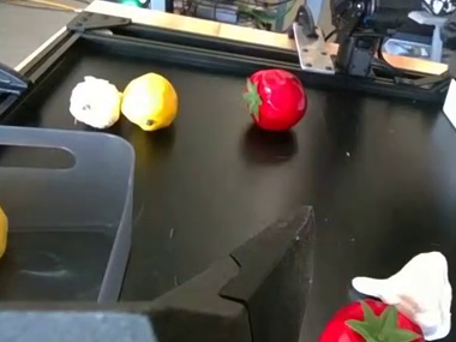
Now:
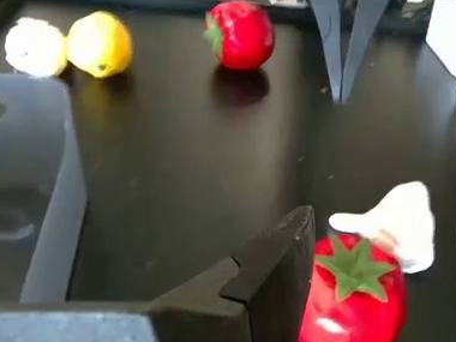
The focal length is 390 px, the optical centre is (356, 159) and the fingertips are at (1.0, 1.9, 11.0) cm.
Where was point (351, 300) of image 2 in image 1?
out of view
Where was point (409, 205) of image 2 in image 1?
[429, 274]
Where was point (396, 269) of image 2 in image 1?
[419, 337]
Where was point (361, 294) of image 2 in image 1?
out of view
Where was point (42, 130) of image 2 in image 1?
[107, 180]
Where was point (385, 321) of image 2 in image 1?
out of view
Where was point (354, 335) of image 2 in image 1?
out of view
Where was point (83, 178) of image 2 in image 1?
[131, 225]
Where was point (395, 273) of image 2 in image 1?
[418, 341]
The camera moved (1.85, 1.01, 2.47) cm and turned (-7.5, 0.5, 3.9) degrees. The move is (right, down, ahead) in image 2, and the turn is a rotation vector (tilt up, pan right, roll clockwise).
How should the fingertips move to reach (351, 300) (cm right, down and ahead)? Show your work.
In image 1: out of view, so can't triangulate
Depth ≈ 18.5 cm
Right of the camera = (x − centre x) × depth / focal length = (351 − 356) × 18.5 / 390 = -0.2 cm
Down from the camera = (y − centre y) × depth / focal length = (300 − 159) × 18.5 / 390 = 6.7 cm
Offset = (right, down, depth) − fingertips = (-0.2, 6.7, 18.5) − (1.0, 1.9, 11.0) = (-1.2, 4.8, 7.5) cm
Between the fingers? no
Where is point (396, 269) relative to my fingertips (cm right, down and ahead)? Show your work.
In image 1: (419, 337)
Lens distortion: small
Without the rotation = (419, 337) rotated by (7.5, -0.5, -3.9) degrees = (422, 274)
Disparity in x = 422 − 396 = 26 px
Pixels from centre = 422 − 356 = 66 px
Depth = (focal length × move right − pixels from centre × move ahead) / disparity = (390 × 1.85 − 66 × 2.47) / 26 = (721.5 − 163.02) / 26 = 558.48 / 26 = 21.5 cm
Right of the camera = (x − centre x) × depth / focal length = (396 − 356) × 21.5 / 390 = 2.2 cm
Down from the camera = (y − centre y) × depth / focal length = (269 − 159) × 21.5 / 390 = 6.1 cm
Offset = (right, down, depth) − fingertips = (2.2, 6.1, 21.5) − (1.0, 1.9, 11.0) = (1.2, 4.2, 10.5) cm
Between the fingers? no
